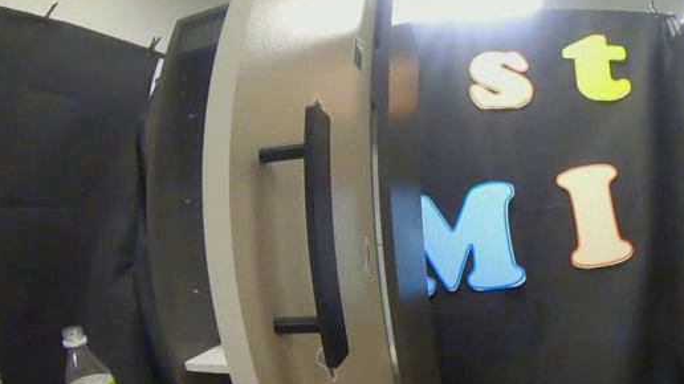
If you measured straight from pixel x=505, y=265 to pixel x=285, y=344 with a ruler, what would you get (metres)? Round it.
0.81 m.
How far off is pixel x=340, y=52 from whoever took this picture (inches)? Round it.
14 in.
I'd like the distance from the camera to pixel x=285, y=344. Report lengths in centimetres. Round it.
21 cm.
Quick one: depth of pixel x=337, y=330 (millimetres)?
202 mm.
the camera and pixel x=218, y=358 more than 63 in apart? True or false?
False.
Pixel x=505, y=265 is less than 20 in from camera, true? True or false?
False.
